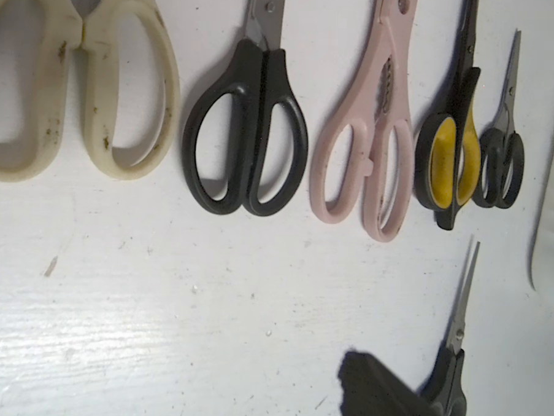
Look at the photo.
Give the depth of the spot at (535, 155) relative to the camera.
Looks like 39.4 cm.

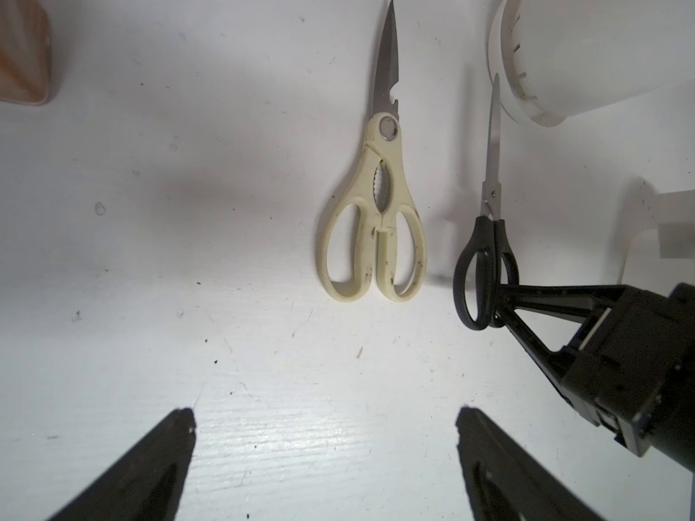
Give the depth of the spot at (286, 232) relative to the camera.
Looks like 17.7 cm.

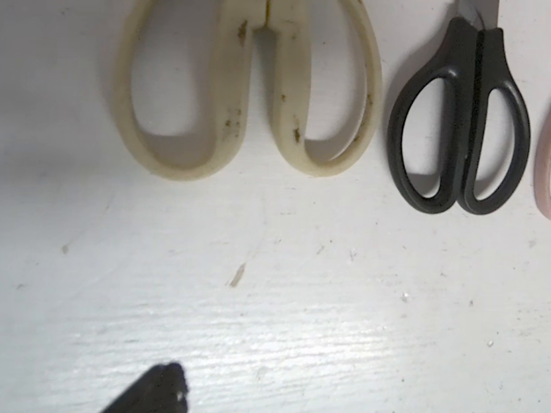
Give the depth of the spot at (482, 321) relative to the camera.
Looks like 20.1 cm.

